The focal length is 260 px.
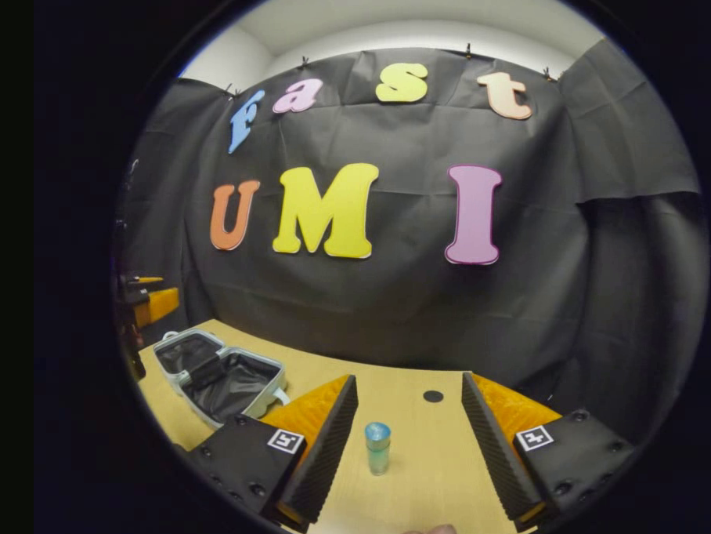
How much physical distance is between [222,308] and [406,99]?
45.63 inches

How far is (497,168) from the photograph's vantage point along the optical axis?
1.892 feet

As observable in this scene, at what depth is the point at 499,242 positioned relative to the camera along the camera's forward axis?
0.590 meters

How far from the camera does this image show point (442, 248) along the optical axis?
0.625 m

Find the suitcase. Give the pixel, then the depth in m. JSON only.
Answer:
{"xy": [220, 373], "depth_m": 0.546}

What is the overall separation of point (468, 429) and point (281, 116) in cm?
132.3

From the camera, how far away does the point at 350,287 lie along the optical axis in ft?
2.353

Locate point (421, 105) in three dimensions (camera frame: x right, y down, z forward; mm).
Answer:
(186, -630, 646)

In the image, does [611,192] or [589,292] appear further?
[589,292]

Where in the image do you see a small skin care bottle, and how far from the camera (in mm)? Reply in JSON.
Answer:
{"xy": [377, 447], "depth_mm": 252}

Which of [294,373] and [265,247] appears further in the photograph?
[265,247]

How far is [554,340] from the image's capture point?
0.567 m

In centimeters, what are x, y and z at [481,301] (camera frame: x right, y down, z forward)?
(35.1, 11.3, 62.2)

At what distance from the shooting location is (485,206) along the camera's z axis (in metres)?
0.582

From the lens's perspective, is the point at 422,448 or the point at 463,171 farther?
the point at 463,171

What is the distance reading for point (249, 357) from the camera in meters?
0.612

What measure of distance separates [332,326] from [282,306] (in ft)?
0.635

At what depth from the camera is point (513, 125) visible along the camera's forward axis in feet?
1.830

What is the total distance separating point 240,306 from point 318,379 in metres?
0.475

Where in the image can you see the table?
[417,475]
